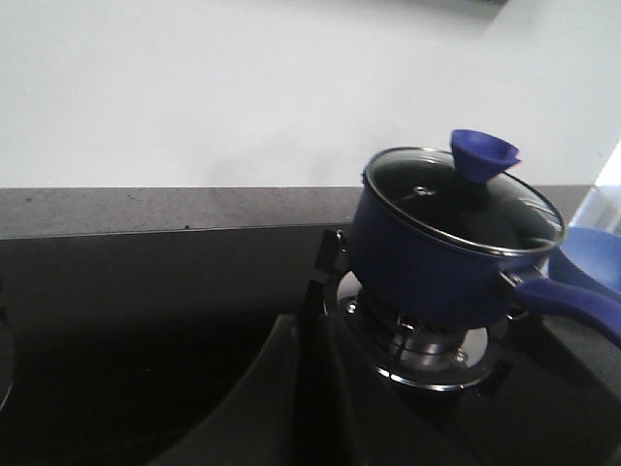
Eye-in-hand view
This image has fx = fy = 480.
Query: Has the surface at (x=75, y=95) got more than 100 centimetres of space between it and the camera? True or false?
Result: False.
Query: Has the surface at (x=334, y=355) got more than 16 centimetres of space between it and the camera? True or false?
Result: False.
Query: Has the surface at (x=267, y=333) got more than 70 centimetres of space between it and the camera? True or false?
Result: False.
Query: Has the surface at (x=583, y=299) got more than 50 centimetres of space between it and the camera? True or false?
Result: False.
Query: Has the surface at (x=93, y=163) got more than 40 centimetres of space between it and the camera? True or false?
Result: True.
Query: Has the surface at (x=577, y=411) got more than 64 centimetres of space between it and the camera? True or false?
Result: False.
